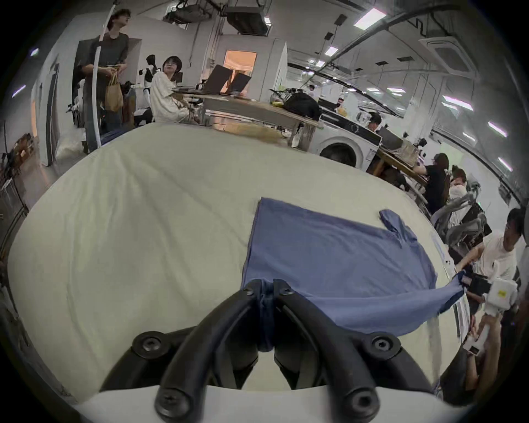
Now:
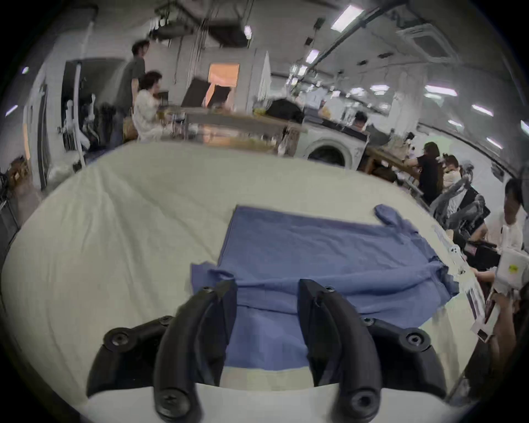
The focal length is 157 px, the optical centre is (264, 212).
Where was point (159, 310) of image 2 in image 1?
[191, 308]
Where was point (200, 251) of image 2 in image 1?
[232, 239]
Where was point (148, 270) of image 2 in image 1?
[172, 258]
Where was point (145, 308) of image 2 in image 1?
[173, 306]
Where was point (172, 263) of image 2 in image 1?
[201, 251]
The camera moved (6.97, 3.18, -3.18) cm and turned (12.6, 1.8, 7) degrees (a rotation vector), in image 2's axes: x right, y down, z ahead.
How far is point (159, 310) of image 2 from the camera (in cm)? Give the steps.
Same point in image 1: (191, 308)
Lens distortion: too large to triangulate
Depth: about 16.9 cm
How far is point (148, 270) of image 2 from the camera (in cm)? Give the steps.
Same point in image 1: (172, 258)
Lens distortion: too large to triangulate
Depth: about 21.9 cm
